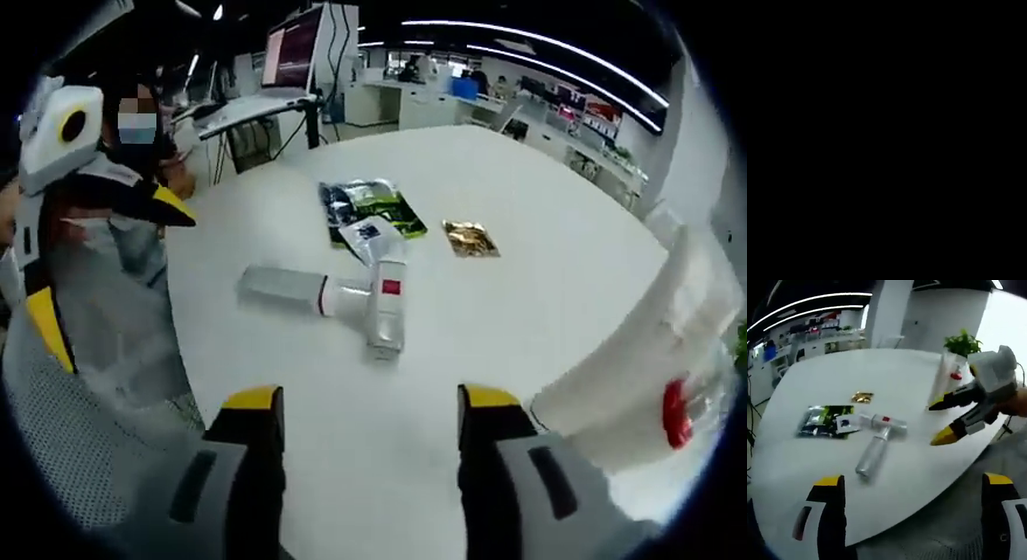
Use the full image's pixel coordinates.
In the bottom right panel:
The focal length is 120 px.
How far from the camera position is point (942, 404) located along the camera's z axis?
24.3 cm

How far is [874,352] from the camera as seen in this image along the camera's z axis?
0.933 meters

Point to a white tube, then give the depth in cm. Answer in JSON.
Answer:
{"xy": [943, 381], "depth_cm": 29.0}

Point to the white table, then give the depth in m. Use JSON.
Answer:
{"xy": [903, 472], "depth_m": 0.218}

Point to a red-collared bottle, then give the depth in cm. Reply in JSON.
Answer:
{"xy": [958, 373], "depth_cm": 28.7}

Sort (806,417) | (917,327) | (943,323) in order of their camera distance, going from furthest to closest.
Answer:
(917,327)
(943,323)
(806,417)

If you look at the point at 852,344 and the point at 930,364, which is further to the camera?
the point at 852,344

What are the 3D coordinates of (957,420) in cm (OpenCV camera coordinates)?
(11.4, 0.1, 17.9)

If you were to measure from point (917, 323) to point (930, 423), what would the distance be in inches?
133.00

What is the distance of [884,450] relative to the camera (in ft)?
0.837

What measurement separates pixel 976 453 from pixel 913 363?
2.299 feet

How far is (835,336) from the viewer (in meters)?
2.436

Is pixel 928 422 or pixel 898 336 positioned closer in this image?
pixel 928 422

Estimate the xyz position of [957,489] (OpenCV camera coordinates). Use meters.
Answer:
(0.131, 0.137, 0.184)

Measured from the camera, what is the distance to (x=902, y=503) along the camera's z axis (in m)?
0.173

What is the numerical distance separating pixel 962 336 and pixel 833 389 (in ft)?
3.548

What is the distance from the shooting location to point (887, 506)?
169 millimetres

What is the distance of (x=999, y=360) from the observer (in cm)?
9.3

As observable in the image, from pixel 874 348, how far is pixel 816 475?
286.0cm

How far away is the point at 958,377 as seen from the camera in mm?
289
